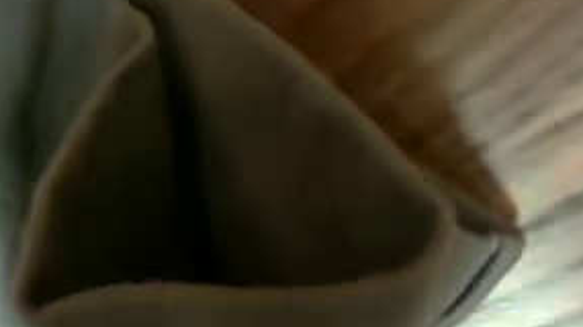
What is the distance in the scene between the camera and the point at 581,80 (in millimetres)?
76

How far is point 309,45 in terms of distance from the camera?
0.078 meters

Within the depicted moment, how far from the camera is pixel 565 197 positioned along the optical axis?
0.271ft

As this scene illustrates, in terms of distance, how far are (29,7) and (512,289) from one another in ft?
0.238

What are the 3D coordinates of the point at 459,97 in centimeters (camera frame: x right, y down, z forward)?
(2.0, -0.8, 7.9)

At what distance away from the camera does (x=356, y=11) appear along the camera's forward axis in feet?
0.249

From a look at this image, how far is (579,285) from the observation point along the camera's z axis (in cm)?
8.8

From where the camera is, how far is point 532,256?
0.285 ft

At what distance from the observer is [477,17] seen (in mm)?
75

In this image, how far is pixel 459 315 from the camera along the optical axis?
0.091 metres

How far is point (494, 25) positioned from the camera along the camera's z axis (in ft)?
0.245

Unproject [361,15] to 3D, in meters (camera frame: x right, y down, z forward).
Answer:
(0.008, -0.016, 0.076)

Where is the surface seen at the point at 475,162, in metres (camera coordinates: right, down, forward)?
(0.023, 0.000, 0.082)
